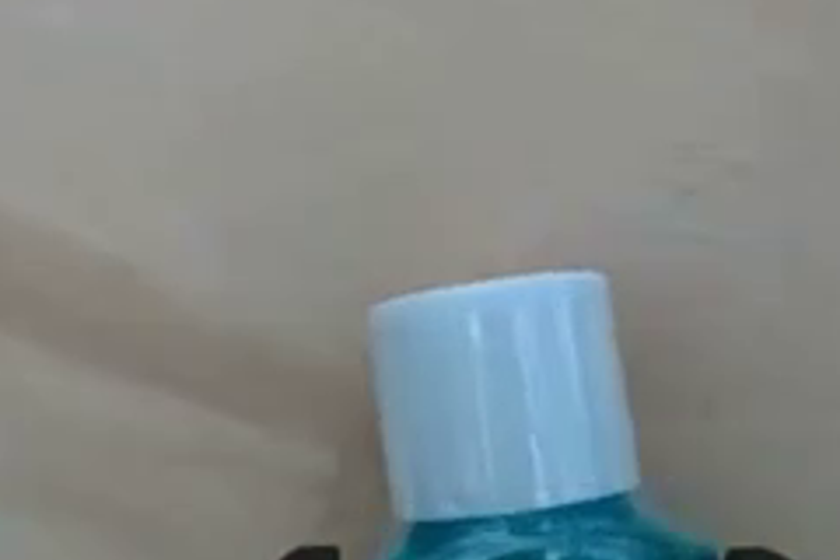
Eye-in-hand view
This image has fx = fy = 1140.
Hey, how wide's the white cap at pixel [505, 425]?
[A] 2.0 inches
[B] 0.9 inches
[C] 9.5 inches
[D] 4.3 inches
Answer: [B]
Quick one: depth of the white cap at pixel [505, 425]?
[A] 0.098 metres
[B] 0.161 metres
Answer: [A]
